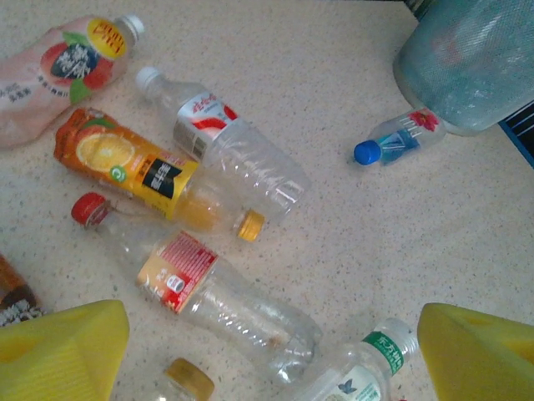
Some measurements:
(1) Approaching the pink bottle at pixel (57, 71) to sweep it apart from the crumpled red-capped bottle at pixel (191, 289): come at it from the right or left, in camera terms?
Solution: Right
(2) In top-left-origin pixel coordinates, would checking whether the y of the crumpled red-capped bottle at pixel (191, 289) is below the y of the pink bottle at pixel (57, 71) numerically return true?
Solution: No
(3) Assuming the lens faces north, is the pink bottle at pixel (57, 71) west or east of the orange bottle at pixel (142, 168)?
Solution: West
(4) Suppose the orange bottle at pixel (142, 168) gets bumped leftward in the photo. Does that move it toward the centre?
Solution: No
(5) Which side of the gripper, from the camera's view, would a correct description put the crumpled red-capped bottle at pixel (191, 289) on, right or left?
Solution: Left
